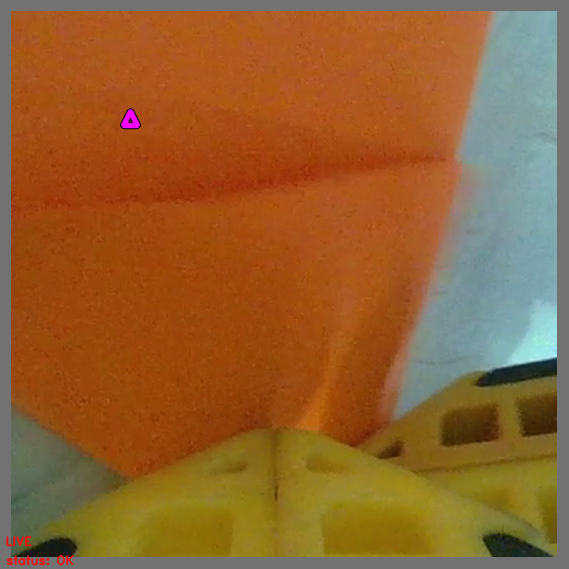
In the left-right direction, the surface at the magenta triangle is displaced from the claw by 1.5cm left.
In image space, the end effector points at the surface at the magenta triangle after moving up.
